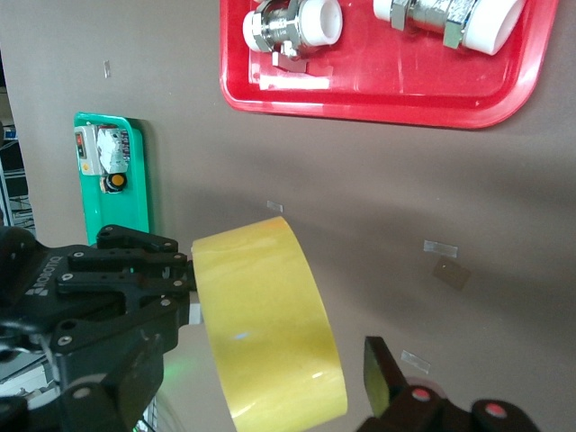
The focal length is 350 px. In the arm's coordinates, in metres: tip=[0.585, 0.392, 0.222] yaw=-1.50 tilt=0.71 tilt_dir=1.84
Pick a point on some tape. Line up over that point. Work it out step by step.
Tape: at (270, 315)
Going straight down, the gripper lands at: (303, 319)
Offset right in the image ≈ -0.015 m
Offset up in the image ≈ 0.002 m
Image right, in the arm's axes = (cos(yaw), sin(yaw)) = (cos(-1.50), sin(-1.50)) = (0.071, -0.997)
Image up, in the arm's axes = (-sin(yaw), cos(yaw)) = (0.997, 0.071)
Move = offset right × image right + offset up × image up = -0.015 × (0.071, -0.997) + 0.002 × (0.997, 0.071) = (0.001, 0.015) m
Goal = tip + move = (0.585, 0.392) + (0.001, 0.015) = (0.586, 0.407) m
Distance to move = √(0.001² + 0.015²) = 0.015 m
Lined up already (within 0.02 m)? 0.015 < 0.02, so yes
